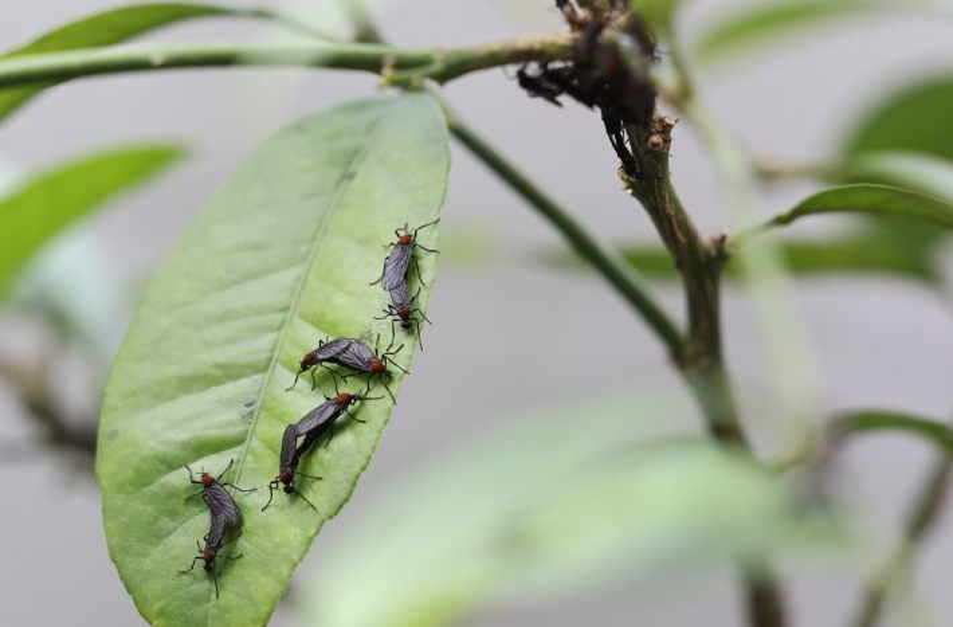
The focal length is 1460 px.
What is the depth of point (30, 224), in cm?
24.8
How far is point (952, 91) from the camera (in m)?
0.290
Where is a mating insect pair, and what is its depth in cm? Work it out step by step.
Location: (219, 520)
Endpoints: (215, 595), (228, 462)
Size in the image = sqrt((228 - 215)**2 + (595 - 462)**2) = 134 px
Real size ~ 1.5 cm
Distance from the camera = focal length * real size / size in the image = 1460 * 1.5 / 134 = 16.3 cm
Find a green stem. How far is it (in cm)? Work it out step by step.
Location: (576, 239)
Endpoints: (447, 116), (683, 341)
Size in the image = sqrt((683 - 447)**2 + (341 - 116)**2) = 326 px
Real size ~ 4.4 cm
Distance from the camera = focal length * real size / size in the image = 1460 * 4.4 / 326 = 19.7 cm
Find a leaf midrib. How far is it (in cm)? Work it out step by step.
Location: (306, 274)
Endpoints: (210, 608), (395, 101)
Size in the image = sqrt((395 - 210)**2 + (608 - 101)**2) = 540 px
Real size ~ 6.7 cm
Distance from the camera = focal length * real size / size in the image = 1460 * 6.7 / 540 = 18.1 cm
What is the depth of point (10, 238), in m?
0.250
